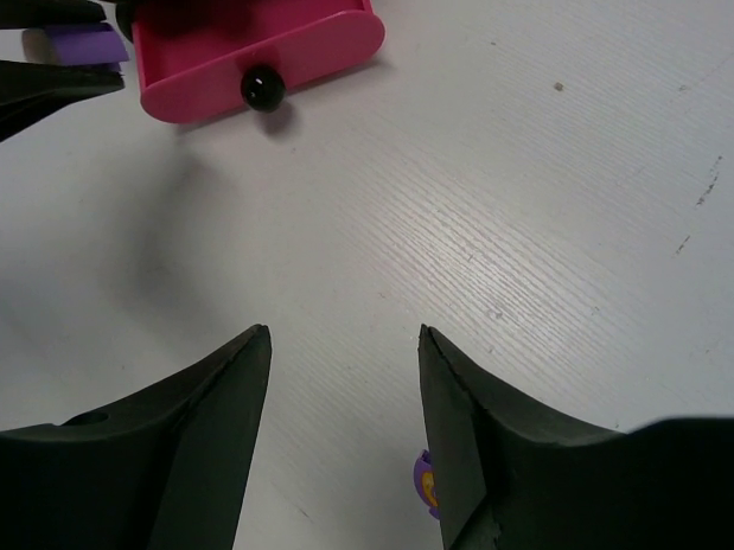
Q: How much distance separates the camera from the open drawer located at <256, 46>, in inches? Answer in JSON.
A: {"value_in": 11.7}
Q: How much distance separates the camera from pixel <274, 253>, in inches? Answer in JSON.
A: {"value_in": 13.1}
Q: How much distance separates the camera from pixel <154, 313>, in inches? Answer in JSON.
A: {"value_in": 13.6}
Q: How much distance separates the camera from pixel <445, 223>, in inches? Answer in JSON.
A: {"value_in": 12.2}
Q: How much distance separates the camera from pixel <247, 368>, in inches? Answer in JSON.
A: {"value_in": 4.8}
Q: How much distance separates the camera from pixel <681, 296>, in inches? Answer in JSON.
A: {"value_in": 10.7}
